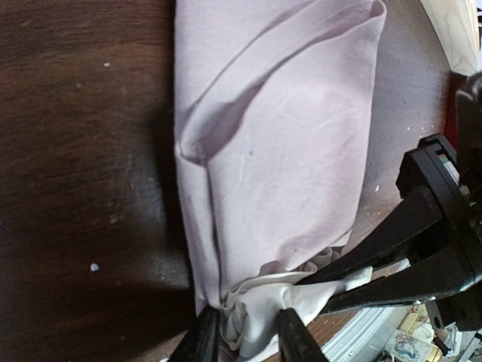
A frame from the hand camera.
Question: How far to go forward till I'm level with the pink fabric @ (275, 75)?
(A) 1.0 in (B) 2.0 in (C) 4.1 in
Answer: (A)

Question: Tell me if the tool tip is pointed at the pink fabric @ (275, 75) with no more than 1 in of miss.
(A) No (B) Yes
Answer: (A)

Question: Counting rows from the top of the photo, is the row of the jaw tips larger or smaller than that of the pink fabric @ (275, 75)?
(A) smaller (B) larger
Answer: (B)

